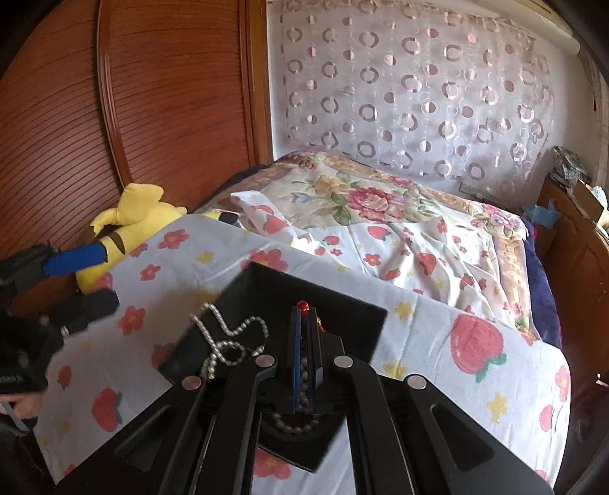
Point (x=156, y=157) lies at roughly 689 millimeters from the camera.
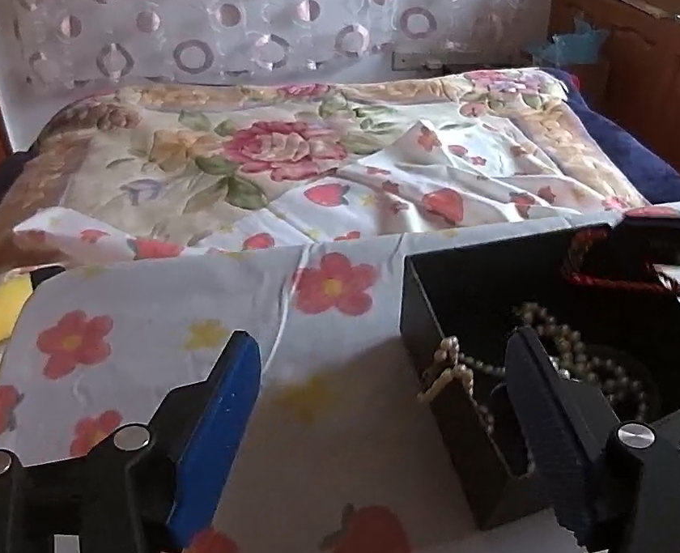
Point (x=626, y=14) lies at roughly 1452 millimeters from the camera.
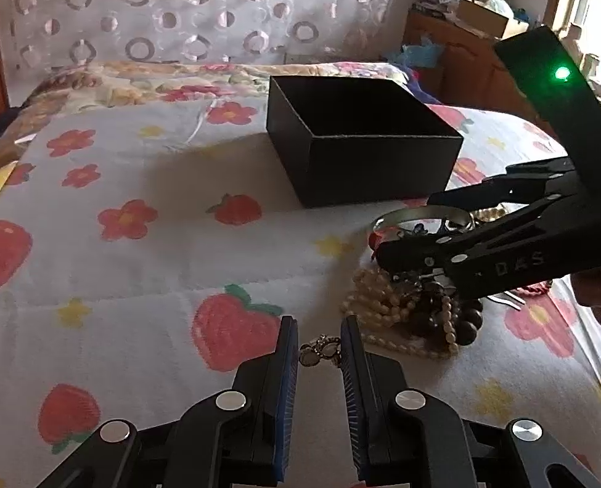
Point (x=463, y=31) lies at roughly 1613 millimeters from the camera.
